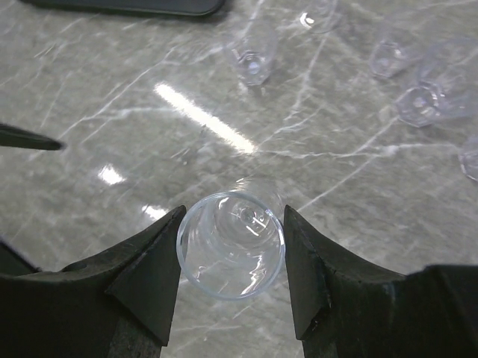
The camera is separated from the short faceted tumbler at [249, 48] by 422 millimeters.
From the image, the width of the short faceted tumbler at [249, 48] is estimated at 77 millimeters.
